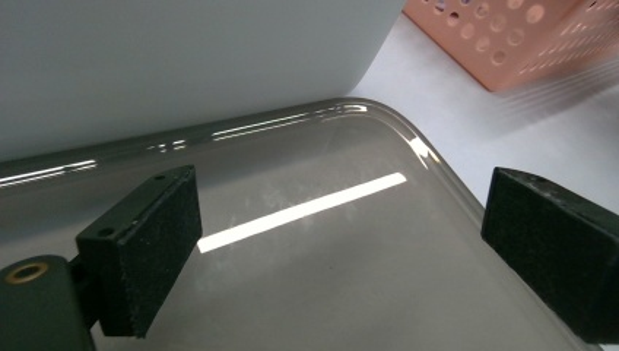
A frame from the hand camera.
Please tell me the depth of the spot at (x=432, y=43) as seen from the camera. Answer: roughly 251 mm
Can you tell how far the spot at (x=256, y=43) is from the camera? Answer: roughly 112 mm
Does the gap between the lens and the spot at (x=564, y=228) exceed 40 mm? Return a boolean. Answer: true
Does the spot at (x=57, y=221) or the spot at (x=527, y=187) sit farther from the camera? Answer: the spot at (x=57, y=221)
